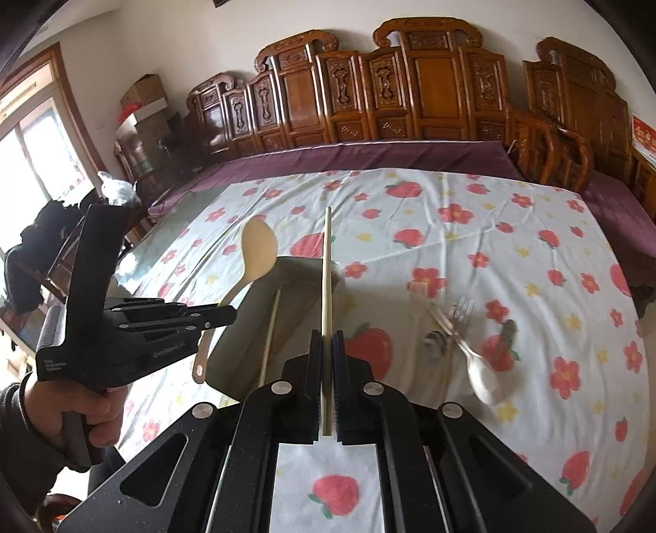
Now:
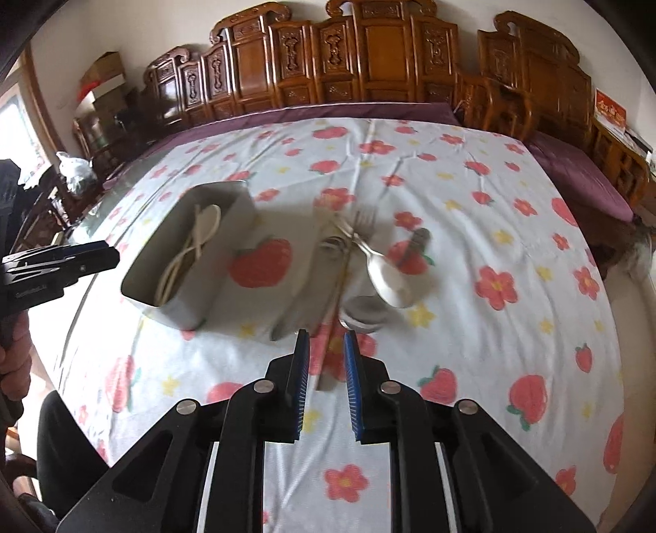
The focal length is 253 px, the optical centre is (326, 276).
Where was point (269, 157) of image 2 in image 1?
[345, 217]
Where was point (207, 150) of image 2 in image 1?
[270, 196]
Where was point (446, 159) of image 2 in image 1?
[521, 228]
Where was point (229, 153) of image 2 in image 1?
[297, 205]
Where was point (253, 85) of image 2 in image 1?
[304, 117]
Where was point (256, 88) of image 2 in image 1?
[306, 121]
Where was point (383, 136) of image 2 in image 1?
[458, 197]
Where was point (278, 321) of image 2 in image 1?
hidden
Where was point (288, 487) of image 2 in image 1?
out of view
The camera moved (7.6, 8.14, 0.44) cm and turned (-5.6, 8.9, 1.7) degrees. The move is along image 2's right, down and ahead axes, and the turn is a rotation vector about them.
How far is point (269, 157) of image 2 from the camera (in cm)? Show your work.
Same point in image 1: (345, 217)
Lens distortion: too large to triangulate
Depth ≈ 46.9 cm
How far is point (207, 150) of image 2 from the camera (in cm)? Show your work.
Same point in image 1: (270, 196)
Lens distortion: too large to triangulate
Depth ≈ 58.4 cm
